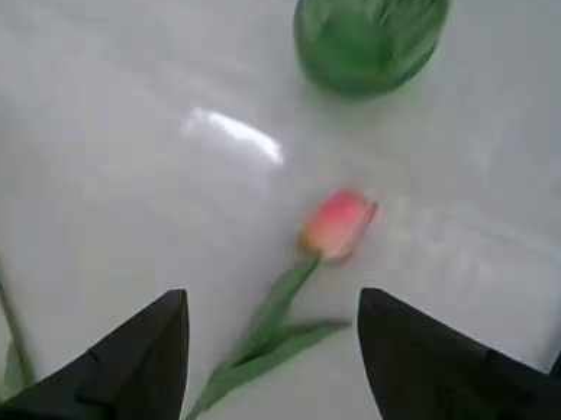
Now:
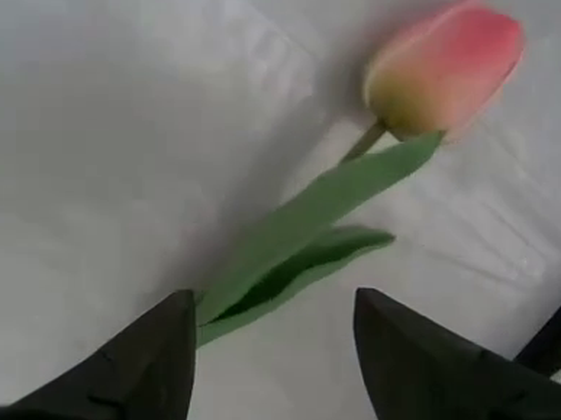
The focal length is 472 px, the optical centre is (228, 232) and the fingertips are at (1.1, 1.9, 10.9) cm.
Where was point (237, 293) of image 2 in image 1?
[244, 356]
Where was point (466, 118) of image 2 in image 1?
[338, 244]
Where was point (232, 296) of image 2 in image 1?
[242, 358]
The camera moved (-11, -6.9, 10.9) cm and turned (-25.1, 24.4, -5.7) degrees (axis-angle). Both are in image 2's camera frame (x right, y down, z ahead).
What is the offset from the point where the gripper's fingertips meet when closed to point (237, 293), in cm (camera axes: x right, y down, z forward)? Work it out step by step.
Same point in image 1: (244, 356)
Lens distortion: small
Corrected for the turn = (244, 356) rotated by (25.1, -24.4, 5.7) degrees = (29, 134)
Disparity in x = 29 − 237 = -208 px
Pixels from centre = 29 − 228 = -199 px
Depth = (focal length × move right − pixels from centre × move ahead) / disparity = (472 × (-11) − (-199) × 10.9) / (-208) = (-5192 − (-2169.1)) / (-208) = -3022.9 / (-208) = 14.5 cm
Right of the camera = (x − centre x) × depth / focal length = (237 − 228) × 14.5 / 472 = 0.3 cm
Down from the camera = (y − centre y) × depth / focal length = (293 − 232) × 14.5 / 472 = 1.9 cm
Offset = (right, down, depth) − fingertips = (0.3, 1.9, 14.5) − (1.1, 1.9, 10.9) = (-0.8, 0.0, 3.6) cm
Would the fingertips close on that exact spot? no
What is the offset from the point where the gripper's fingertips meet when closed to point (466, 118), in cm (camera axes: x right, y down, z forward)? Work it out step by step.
Same point in image 1: (338, 244)
Lens distortion: small
Corrected for the turn = (338, 244) rotated by (25.1, -24.4, 5.7) degrees = (141, 25)
Disparity in x = 141 − 466 = -325 px
Pixels from centre = 141 − 228 = -87 px
Depth = (focal length × move right − pixels from centre × move ahead) / disparity = (472 × (-11) − (-87) × 10.9) / (-325) = (-5192 − (-948.3)) / (-325) = -4243.7 / (-325) = 13.1 cm
Right of the camera = (x − centre x) × depth / focal length = (466 − 228) × 13.1 / 472 = 6.6 cm
Down from the camera = (y − centre y) × depth / focal length = (118 − 232) × 13.1 / 472 = -3.2 cm
Offset = (right, down, depth) − fingertips = (6.6, -3.2, 13.1) − (1.1, 1.9, 10.9) = (5.5, -5.1, 2.2) cm
Would the fingertips close on that exact spot? no
